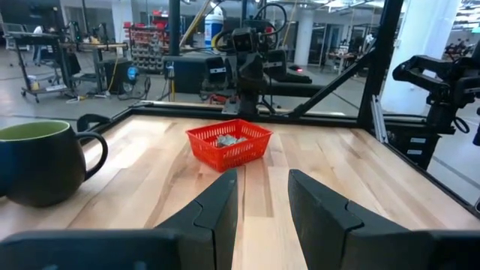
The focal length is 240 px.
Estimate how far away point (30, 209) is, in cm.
32.5
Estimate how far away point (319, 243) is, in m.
0.07
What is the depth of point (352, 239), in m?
0.06
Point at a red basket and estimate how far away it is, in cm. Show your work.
Pixel: (226, 157)
Endpoints: (193, 154), (271, 134)
Span in the image = √((271 − 193)² + (154 − 134)²) = 81 px
Real span ≈ 15.6 cm
Depth = focal length × real span ÷ span in the image = 240 × 15.6 ÷ 81 = 46.2 cm
